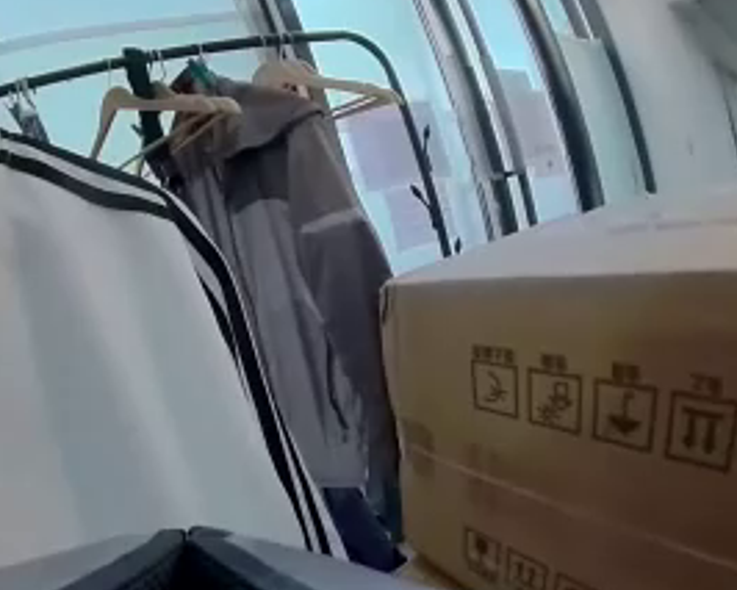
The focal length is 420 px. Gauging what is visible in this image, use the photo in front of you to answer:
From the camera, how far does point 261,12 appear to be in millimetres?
1154

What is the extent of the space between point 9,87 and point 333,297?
70.6 centimetres

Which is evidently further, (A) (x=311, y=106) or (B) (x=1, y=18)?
(B) (x=1, y=18)

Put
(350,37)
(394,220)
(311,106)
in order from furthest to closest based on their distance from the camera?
1. (394,220)
2. (350,37)
3. (311,106)

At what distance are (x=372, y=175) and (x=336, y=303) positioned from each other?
2.711 feet

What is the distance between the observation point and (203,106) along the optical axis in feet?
1.949

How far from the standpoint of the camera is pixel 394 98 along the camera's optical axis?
79.1cm

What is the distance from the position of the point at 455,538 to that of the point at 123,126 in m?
0.921

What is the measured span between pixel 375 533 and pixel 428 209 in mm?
899

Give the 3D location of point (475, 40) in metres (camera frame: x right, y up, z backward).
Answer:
(0.515, 1.065, -1.757)

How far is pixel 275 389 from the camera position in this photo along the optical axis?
31.94 inches

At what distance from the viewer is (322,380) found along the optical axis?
0.771 meters

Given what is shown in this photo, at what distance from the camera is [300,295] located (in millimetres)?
736

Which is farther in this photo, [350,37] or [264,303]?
[350,37]

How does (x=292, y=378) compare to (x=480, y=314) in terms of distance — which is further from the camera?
(x=292, y=378)

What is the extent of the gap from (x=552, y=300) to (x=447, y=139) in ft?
5.165

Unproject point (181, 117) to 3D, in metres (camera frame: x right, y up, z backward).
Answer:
(-0.306, 0.322, -0.656)

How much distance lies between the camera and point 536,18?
215.3 cm

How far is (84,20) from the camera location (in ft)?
3.040

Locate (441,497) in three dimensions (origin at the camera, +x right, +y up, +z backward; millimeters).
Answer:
(63, -150, -315)

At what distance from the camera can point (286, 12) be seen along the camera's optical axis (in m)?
1.214

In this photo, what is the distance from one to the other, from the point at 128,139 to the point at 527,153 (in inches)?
68.05

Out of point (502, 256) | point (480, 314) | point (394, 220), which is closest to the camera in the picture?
point (480, 314)
